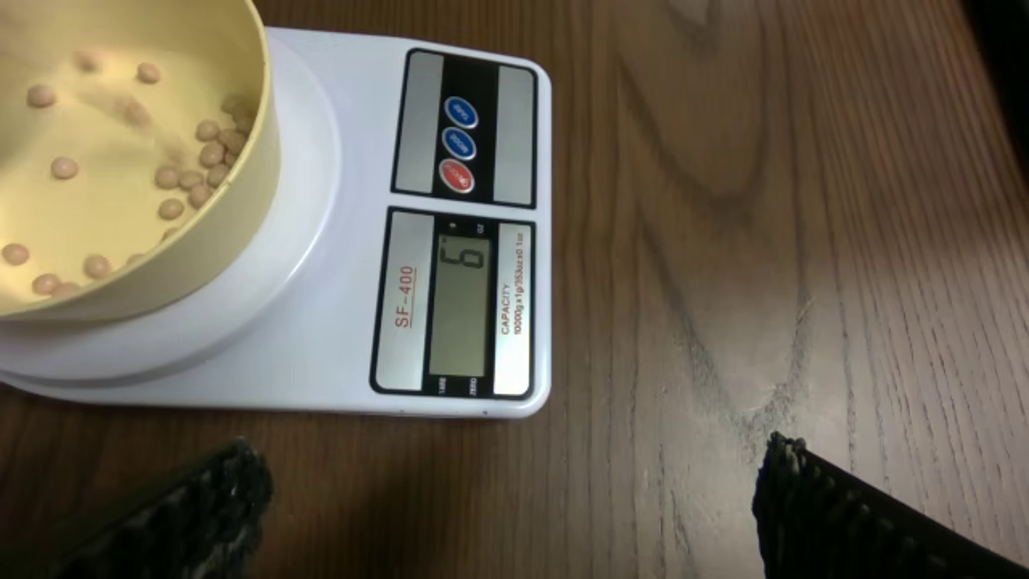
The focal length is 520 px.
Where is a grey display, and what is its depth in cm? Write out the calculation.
Position in the image: (462, 254)
Opposite edges: (456, 376), (464, 239)
Apparent size = √((464 − 456)² + (376 − 239)²) = 137 px
Real size ≈ 5.0 cm
Distance = focal length × real size / apparent size = 520 × 5.0 / 137 = 19.0 cm
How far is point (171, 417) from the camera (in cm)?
18.4
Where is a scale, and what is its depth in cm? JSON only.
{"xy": [373, 312], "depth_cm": 17.9}
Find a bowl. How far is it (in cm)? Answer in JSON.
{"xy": [76, 47], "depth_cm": 17.4}
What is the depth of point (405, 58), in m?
0.215
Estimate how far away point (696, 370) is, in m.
0.207
